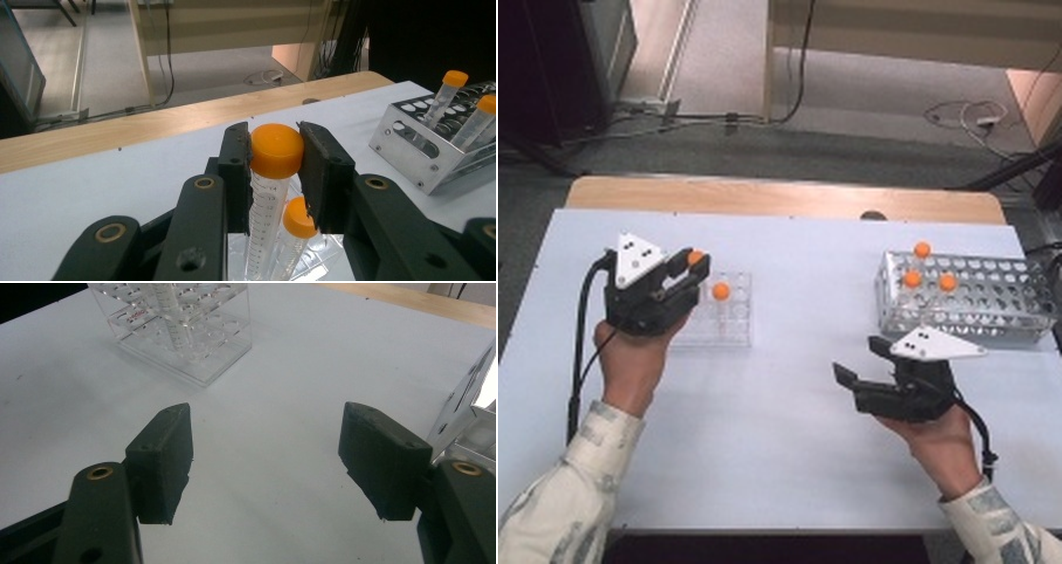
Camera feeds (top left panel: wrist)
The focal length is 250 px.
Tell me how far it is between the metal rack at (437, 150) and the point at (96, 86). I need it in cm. My estimate is 198.8 centimetres.
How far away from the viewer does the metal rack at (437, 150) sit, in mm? 294 millimetres or so.
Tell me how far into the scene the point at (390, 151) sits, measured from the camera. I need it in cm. I'd estimate 34.5 centimetres.
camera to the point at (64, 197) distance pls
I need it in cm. About 27.3 centimetres from the camera.
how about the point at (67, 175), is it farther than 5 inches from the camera Yep
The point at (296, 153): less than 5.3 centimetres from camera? Nope
